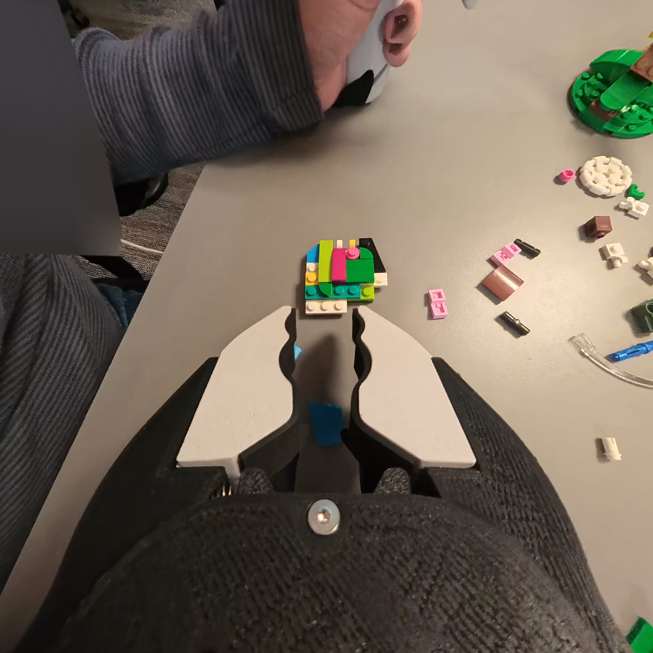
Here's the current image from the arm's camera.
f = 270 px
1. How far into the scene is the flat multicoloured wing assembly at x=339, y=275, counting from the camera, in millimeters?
156mm
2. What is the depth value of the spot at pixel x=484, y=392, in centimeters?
14.8cm
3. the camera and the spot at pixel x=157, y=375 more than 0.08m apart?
Yep
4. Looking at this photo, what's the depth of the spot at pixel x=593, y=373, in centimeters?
14.7cm
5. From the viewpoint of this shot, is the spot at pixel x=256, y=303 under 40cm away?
Yep
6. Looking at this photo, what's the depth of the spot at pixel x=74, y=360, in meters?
0.181m
